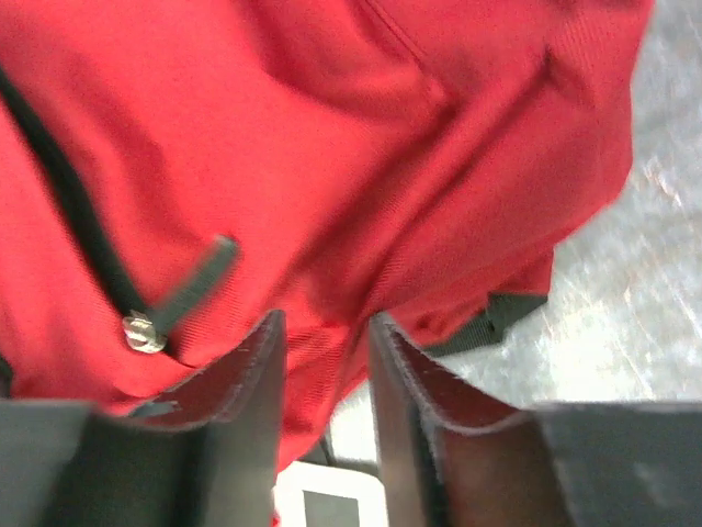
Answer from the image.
What depth does the camera see the point at 504,206 at, in millimetres? 182 millimeters
Estimate the camera's range to the point at 192,215. Give it in millimetres. 210 millimeters
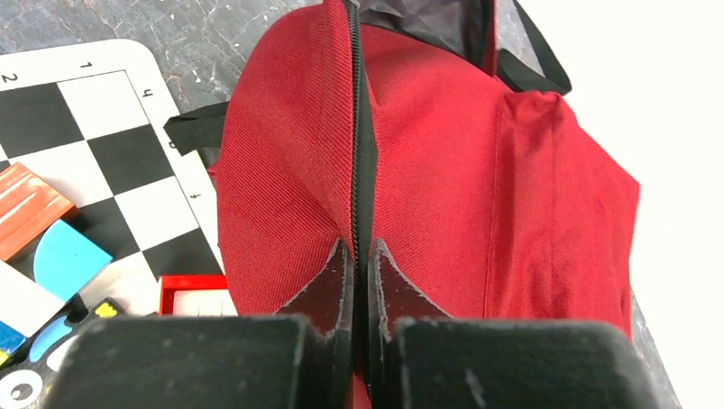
What depth does the camera see the point at 65,203 at, in millimetres? 200 millimeters
Estimate the camera's range to the point at 425,46. Give it in millimetres. 260 millimeters
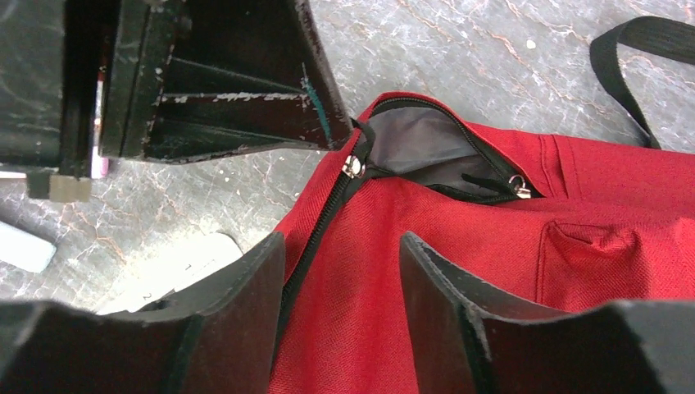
What depth does the camera see the point at 687,249 at, in millimetres? 164 millimeters
Estimate the camera's range to the point at 98,202. Give it in millimetres. 271 millimeters
